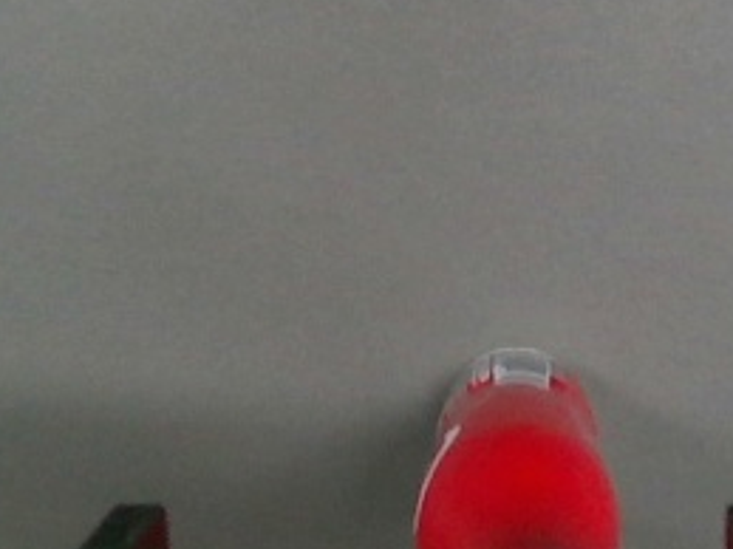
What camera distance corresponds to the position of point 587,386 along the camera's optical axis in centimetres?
37.9

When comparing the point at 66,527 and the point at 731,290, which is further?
the point at 66,527

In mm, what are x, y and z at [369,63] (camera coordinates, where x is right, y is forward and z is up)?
(1, 375, 73)

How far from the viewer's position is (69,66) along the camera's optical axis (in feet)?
1.269

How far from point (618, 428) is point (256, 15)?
0.191m

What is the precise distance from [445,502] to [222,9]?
19.6 cm

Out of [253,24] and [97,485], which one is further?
[97,485]

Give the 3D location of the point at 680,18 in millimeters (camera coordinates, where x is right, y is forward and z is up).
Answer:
(108, 361, 88)

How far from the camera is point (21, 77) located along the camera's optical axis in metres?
0.389

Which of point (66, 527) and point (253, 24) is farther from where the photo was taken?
point (66, 527)

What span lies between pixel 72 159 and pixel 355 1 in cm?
11.2

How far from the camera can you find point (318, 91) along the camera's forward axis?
1.240 ft

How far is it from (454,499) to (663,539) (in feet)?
0.497

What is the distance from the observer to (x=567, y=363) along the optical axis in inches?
14.92

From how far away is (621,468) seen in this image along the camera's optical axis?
381mm

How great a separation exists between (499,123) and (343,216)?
0.063m

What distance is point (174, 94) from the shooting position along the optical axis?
38.4 cm

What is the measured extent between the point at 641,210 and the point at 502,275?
53 millimetres

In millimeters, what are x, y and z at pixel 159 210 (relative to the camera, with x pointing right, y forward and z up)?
(-70, 389, 23)

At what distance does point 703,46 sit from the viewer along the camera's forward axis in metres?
0.361

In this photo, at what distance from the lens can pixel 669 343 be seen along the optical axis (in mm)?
374
